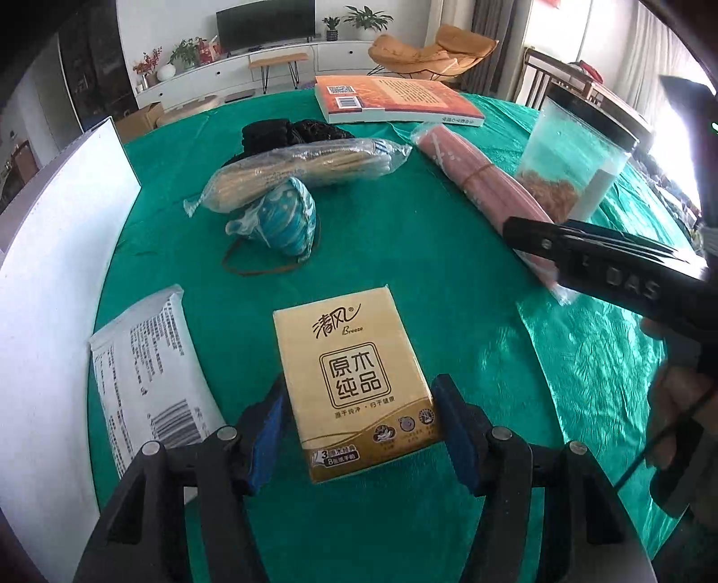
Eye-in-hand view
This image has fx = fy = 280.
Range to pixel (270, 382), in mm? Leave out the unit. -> 129
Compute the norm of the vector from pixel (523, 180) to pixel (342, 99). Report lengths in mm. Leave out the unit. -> 223
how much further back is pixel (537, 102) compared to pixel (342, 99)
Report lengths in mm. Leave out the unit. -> 1174
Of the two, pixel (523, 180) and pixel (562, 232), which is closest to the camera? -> pixel (562, 232)
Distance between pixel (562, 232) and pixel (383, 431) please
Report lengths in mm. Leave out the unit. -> 127
